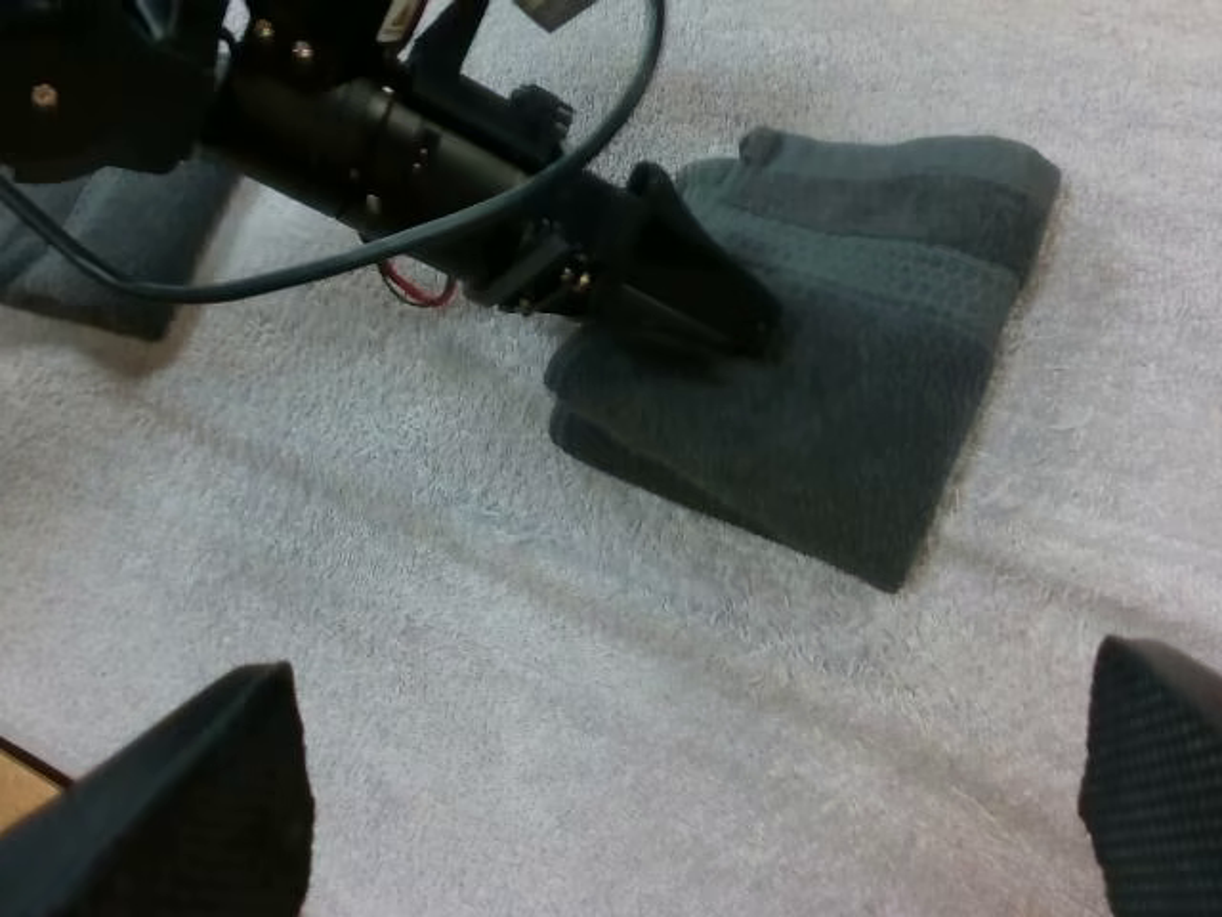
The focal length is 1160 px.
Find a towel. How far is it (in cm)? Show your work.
Position in the image: (892, 253)
Edges: (710, 514), (865, 146)
Size in pixels = √((865 - 710)² + (514 - 146)²) = 399 px
Physical size ≈ 15.9 cm
Depth = focal length · physical size / size in pixels = 1160 · 15.9 / 399 = 46.2 cm
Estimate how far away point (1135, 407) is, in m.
0.39
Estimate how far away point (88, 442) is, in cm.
54.1
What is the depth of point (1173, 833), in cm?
9.2
